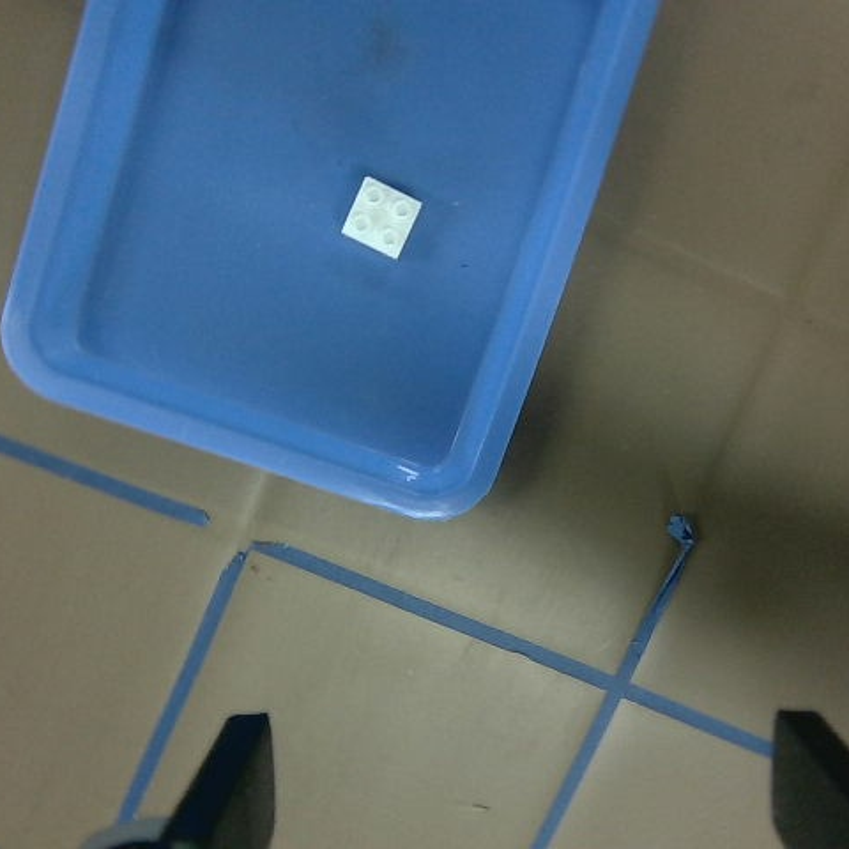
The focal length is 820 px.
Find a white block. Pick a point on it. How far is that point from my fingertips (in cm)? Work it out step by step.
Where the fingertips would meet: pixel (526, 722), depth ≈ 16.0 cm
White block: pixel (381, 216), depth ≈ 42.8 cm
Forward = object depth - fingertip depth = 42.8 - 16.0 = 26.8 cm
Right of the fingertips ≈ -5.5 cm
Down from the fingertips ≈ -16.8 cm
Total distance = √(forward² + right² + down²) = √(26.8² + (-5.5)² + (-16.8)²) = 32.1 cm
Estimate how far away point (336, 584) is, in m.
0.476
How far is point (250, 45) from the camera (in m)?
0.431
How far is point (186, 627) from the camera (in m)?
0.475
